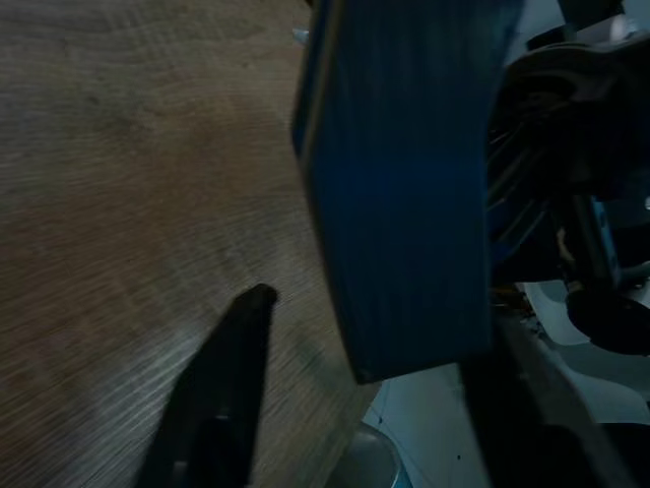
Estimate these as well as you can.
What is the depth separation between the point at (x=153, y=452) and the point at (x=243, y=162), the farther of the two? A rough figure will do. -> That's about 18 cm.
What is the depth separation between the point at (x=358, y=195) and the point at (x=283, y=444), the farther of the two? A rough figure will do. -> That's about 12 cm.
What is the depth separation between the point at (x=106, y=428) and the point at (x=82, y=156), the farther of the two? A rough figure will do. -> That's about 3 cm.
How far does the camera sit from the point at (x=158, y=267)? A rough figure will do. -> Somewhere near 17 cm.
How far apart, point to point, are the point at (x=158, y=267) and the point at (x=106, y=428)? A rough figure will do. -> Around 6 cm.
